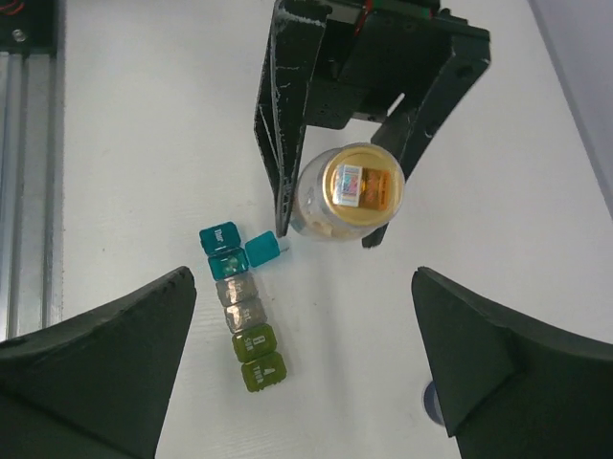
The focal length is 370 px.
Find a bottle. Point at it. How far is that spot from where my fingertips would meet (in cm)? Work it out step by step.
Where the fingertips would meet: pixel (304, 276), depth ≈ 14.9 cm
Bottle: pixel (350, 190), depth ≈ 16.6 cm
Ahead = object depth - fingertip depth = 16.6 - 14.9 = 1.7 cm
Right of the fingertips ≈ 2.0 cm
Down from the fingertips ≈ -3.6 cm
Distance = sqrt(ahead^2 + right^2 + down^2) = sqrt(1.7^2 + 2.0^2 + (-3.6)^2) = 4.5 cm
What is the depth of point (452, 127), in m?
0.518
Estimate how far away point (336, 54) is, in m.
0.196
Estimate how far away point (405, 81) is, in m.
0.198
